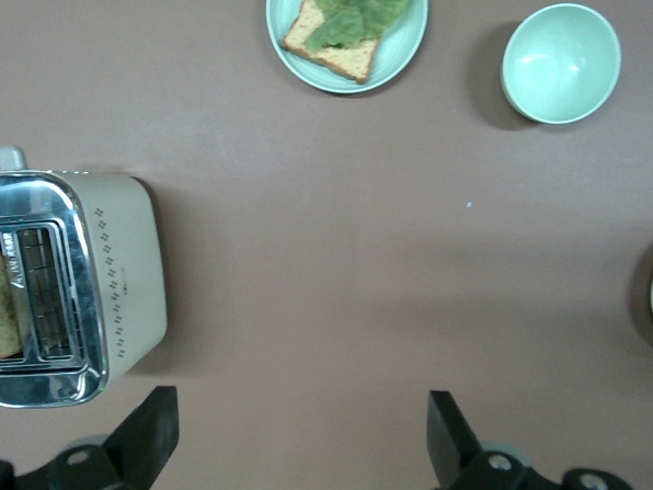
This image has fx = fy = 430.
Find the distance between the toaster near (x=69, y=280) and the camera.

16.9 in

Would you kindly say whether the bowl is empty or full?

Empty

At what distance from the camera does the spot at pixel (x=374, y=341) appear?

23.8 in

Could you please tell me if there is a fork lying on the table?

No, there is no fork in view.

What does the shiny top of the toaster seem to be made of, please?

Polished metal

